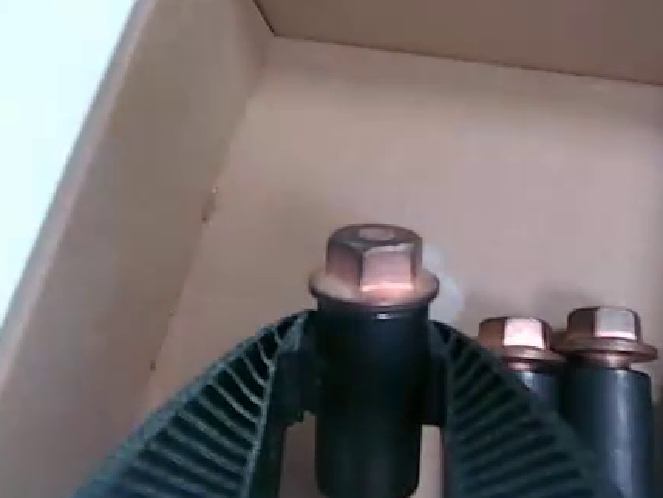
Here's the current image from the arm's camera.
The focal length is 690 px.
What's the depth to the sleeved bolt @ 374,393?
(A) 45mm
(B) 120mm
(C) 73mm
(B)
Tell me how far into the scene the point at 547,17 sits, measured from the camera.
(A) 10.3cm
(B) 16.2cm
(B)
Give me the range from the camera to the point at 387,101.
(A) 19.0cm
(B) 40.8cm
(A)
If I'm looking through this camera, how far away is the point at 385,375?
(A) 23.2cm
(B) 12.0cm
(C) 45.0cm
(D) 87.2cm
(B)
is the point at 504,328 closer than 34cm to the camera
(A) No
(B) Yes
(B)
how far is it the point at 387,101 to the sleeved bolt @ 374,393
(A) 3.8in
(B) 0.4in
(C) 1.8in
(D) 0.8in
(A)
